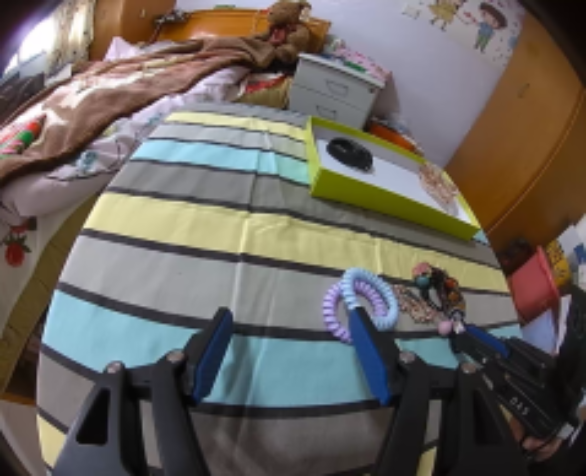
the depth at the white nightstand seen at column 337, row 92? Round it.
Approx. 80 centimetres
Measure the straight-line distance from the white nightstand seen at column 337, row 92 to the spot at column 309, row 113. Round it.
Approx. 18 centimetres
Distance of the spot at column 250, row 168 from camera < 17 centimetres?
No
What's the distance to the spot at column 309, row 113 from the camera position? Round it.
Approx. 93 centimetres
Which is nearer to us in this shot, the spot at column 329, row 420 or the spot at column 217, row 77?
The spot at column 329, row 420
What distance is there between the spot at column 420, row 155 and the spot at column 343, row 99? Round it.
Approx. 58 centimetres
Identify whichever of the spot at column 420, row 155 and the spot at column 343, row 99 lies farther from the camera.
The spot at column 420, row 155
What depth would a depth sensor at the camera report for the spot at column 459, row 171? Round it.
Approx. 94 centimetres
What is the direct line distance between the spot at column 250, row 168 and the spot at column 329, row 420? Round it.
Approx. 23 centimetres
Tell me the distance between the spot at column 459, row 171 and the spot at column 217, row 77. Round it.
Approx. 126 centimetres
